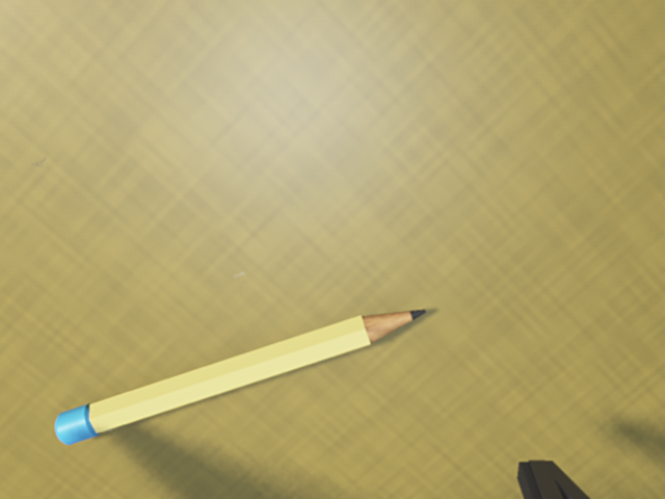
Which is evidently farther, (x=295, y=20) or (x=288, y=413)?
(x=288, y=413)

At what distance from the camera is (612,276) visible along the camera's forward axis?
0.151m

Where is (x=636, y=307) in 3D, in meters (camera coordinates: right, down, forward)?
(0.070, 0.013, 0.153)

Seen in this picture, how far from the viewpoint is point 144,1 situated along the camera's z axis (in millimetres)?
130

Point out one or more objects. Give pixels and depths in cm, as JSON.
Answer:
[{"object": "pencil", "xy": [228, 375], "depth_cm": 14.6}]

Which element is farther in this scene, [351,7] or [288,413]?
[288,413]

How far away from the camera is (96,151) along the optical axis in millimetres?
138

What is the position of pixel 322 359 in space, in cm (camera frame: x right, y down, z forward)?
(-0.2, 2.4, 14.6)

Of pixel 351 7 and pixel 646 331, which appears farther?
pixel 646 331

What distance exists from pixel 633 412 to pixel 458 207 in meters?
0.068

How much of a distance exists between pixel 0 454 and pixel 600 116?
0.155 metres

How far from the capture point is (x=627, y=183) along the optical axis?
0.145 meters

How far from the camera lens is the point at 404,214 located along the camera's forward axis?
0.145 meters

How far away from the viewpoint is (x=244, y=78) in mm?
135

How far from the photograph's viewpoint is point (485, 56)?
13.6 centimetres

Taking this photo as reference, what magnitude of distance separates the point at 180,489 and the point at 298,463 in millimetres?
30

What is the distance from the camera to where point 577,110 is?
14.0 cm
